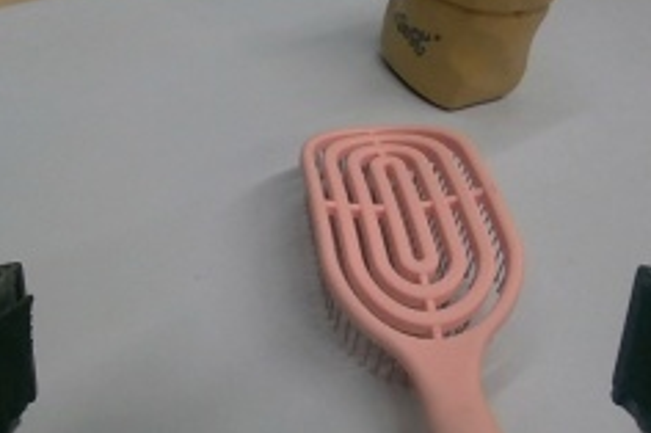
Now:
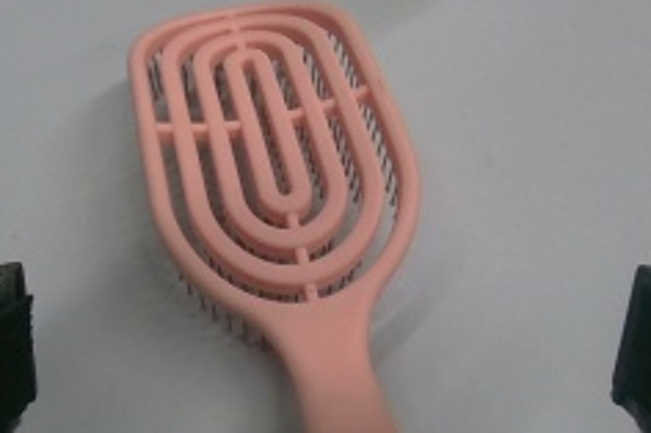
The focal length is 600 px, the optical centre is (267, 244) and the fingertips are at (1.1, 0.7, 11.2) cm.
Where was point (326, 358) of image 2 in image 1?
[449, 381]
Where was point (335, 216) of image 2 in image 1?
[456, 280]
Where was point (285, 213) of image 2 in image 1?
[418, 274]
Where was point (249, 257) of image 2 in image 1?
[392, 302]
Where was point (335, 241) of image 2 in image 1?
[455, 298]
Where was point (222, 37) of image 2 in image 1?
[367, 146]
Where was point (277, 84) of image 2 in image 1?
[411, 182]
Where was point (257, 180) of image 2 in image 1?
[398, 247]
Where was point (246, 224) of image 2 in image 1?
[390, 278]
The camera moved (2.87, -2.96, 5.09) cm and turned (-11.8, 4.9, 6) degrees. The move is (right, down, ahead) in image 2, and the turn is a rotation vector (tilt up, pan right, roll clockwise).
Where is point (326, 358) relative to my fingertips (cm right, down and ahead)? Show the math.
Match in image 1: (449, 381)
Lens distortion: small
With the camera's turn undone = (449, 381) rotated by (11.8, -4.9, -6) degrees = (397, 238)
Disparity in y = 238 - 358 = -120 px
Pixels from centre = 238 - 244 = -6 px
Depth = (focal length * move down - pixels from centre * move ahead) / disparity = (600 * (-2.96) - (-6) * 5.09) / (-120) = (-1776 - (-30.54)) / (-120) = -1745.46 / (-120) = 14.5 cm
Right of the camera = (x - centre x) * depth / focal length = (326 - 267) * 14.5 / 600 = 1.4 cm
Down from the camera = (y - centre y) * depth / focal length = (358 - 244) * 14.5 / 600 = 2.8 cm
From the fingertips = (right, down, depth) - fingertips = (1.4, 2.8, 14.5) - (1.1, 0.7, 11.2) = (0.3, 2.1, 3.3) cm
If I closed now, would that point be between the fingertips? no
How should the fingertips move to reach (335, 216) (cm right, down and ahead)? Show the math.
Match in image 1: (456, 280)
Lens distortion: small
With the camera's turn undone = (456, 280) rotated by (11.8, -4.9, -6) degrees = (399, 139)
Disparity in y = 139 - 216 = -77 px
Pixels from centre = 139 - 244 = -105 px
Depth = (focal length * move down - pixels from centre * move ahead) / disparity = (600 * (-2.96) - (-105) * 5.09) / (-77) = (-1776 - (-534.45)) / (-77) = -1241.55 / (-77) = 16.1 cm
Right of the camera = (x - centre x) * depth / focal length = (335 - 267) * 16.1 / 600 = 1.8 cm
Down from the camera = (y - centre y) * depth / focal length = (216 - 244) * 16.1 / 600 = -0.8 cm
From the fingertips = (right, down, depth) - fingertips = (1.8, -0.8, 16.1) - (1.1, 0.7, 11.2) = (0.7, -1.5, 4.9) cm
If I closed now, would that point be between the fingertips? no
